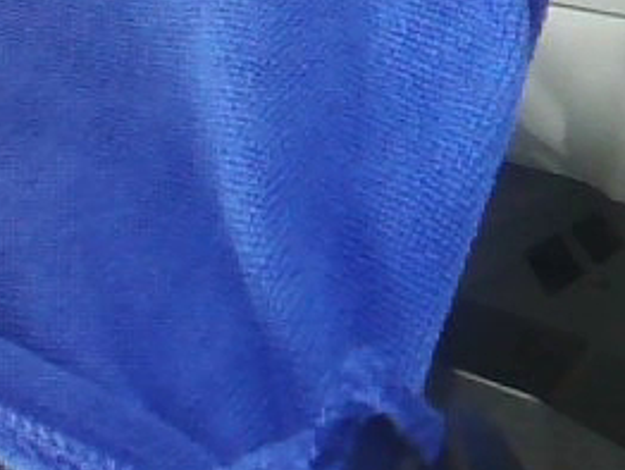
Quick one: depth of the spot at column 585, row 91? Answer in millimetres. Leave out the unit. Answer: 423
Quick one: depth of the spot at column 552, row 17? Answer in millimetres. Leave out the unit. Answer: 415
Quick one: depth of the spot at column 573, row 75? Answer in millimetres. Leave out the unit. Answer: 422
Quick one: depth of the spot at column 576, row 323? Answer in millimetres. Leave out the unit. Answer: 342
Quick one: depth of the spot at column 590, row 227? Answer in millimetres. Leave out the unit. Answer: 414
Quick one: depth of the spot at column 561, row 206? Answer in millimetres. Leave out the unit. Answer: 423
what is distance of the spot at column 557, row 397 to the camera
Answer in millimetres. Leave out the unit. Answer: 318
